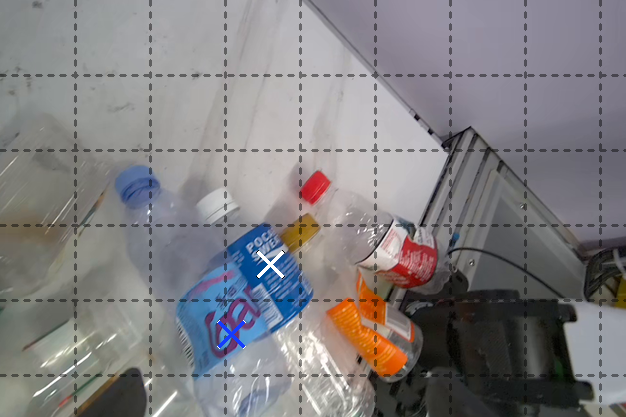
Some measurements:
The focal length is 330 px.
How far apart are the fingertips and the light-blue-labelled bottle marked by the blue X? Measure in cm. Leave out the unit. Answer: 11.2
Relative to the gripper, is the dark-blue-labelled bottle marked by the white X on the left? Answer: Yes.
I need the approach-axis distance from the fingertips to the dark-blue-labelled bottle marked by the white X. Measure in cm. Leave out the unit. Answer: 14.6
